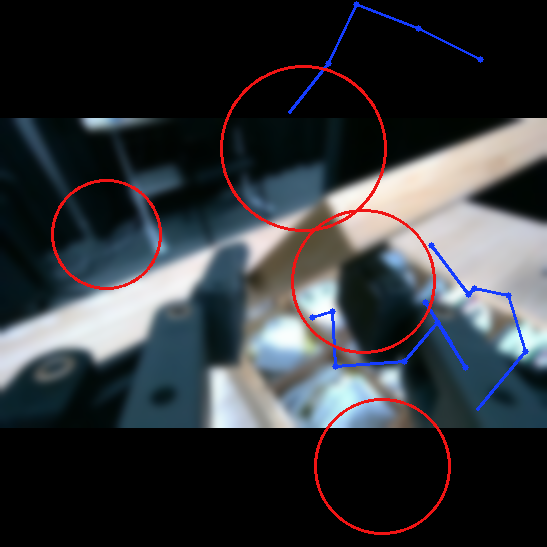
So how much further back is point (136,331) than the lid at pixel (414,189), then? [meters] Approx. 0.288m
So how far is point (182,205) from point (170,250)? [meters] Approx. 0.605m
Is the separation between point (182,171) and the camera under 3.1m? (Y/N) Y
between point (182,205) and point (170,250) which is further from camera Point (182,205)
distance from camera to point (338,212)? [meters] Approx. 0.064m
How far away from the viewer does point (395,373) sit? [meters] Approx. 0.214m
